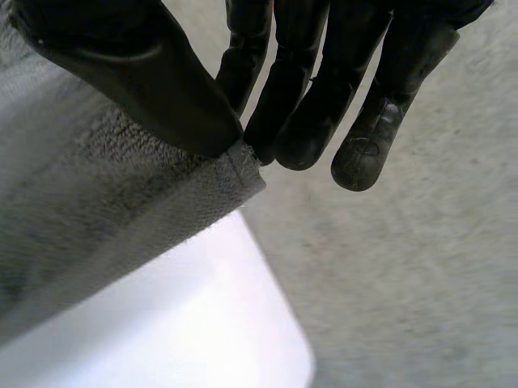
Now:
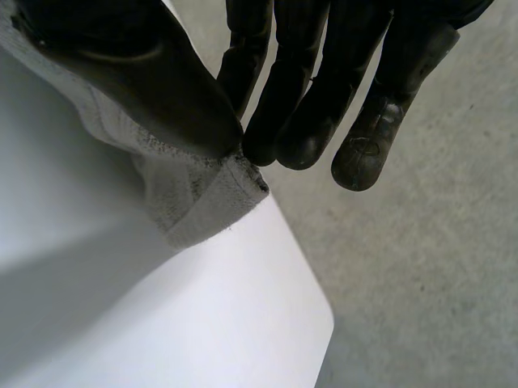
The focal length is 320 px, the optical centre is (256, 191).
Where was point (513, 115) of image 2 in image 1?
[502, 143]
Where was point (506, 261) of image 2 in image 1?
[500, 303]
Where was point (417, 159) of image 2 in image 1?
[400, 189]
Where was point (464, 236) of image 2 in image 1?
[453, 274]
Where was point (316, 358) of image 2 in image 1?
out of view
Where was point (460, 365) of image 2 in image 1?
out of view
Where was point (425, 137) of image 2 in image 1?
[408, 164]
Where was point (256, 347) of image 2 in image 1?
out of view
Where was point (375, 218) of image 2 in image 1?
[357, 252]
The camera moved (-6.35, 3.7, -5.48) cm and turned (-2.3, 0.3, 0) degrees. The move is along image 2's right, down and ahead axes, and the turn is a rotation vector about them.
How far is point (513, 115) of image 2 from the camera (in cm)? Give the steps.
In image 1: (502, 143)
Lens distortion: small
Corrected for the turn = (502, 143) rotated by (2.3, -0.3, 0) degrees = (501, 130)
Disparity in y = 130 - 115 = 15 px
Pixels from centre = 130 - 191 = -61 px
Depth = (focal length * move down - pixels from centre * move ahead) / disparity = (320 * 3.7 - (-61) * (-5.48)) / 15 = (1184 - 334.28) / 15 = 849.72 / 15 = 56.6 cm
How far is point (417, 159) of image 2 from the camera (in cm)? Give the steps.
In image 1: (400, 189)
Lens distortion: small
Corrected for the turn = (400, 189) rotated by (2.3, -0.3, 0) degrees = (398, 176)
Disparity in x = 398 - 417 = -19 px
Pixels from centre = 398 - 256 = 142 px
Depth = (focal length * move right - pixels from centre * move ahead) / disparity = (320 * (-6.35) - 142 * (-5.48)) / (-19) = (-2032 - (-778.16)) / (-19) = -1253.84 / (-19) = 66.0 cm
